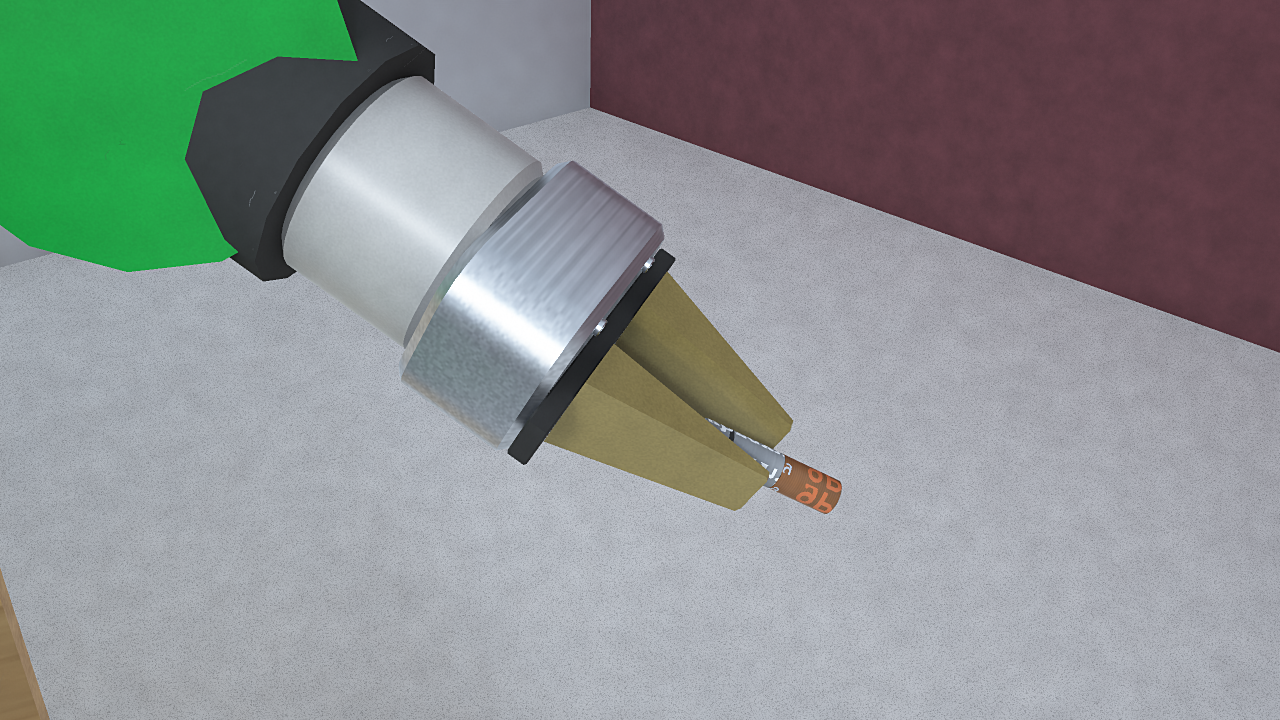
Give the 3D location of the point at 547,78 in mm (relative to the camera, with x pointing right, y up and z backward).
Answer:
(-251, 765, -3081)

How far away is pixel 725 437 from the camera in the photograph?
11.93 inches

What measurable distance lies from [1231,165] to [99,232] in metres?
2.170

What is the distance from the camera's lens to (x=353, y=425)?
1804mm

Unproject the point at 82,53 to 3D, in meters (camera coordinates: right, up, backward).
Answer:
(-0.129, 0.071, -0.263)

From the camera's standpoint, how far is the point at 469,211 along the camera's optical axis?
11.24 inches

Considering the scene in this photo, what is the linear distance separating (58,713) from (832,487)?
1255mm

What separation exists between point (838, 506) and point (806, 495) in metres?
1.379

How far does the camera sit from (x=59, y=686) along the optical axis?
4.327 ft

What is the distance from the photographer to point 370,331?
2070mm

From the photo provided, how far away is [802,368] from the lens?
2004 mm

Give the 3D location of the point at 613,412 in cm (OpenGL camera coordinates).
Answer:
(-0.7, -1.4, -29.2)

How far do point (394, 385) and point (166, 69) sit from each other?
1.672 metres

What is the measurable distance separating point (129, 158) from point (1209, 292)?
2.244 metres

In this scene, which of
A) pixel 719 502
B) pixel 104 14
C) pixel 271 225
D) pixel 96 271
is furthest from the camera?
pixel 96 271

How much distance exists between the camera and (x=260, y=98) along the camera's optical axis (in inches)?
10.89

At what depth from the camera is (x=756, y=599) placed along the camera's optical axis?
148.5cm

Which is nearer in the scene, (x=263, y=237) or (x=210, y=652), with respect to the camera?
(x=263, y=237)

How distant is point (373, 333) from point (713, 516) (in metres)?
0.781

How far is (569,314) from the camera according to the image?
0.280 m

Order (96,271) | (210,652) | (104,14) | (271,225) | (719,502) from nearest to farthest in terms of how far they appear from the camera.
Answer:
(104,14) < (271,225) < (719,502) < (210,652) < (96,271)

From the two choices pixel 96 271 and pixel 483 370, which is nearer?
pixel 483 370
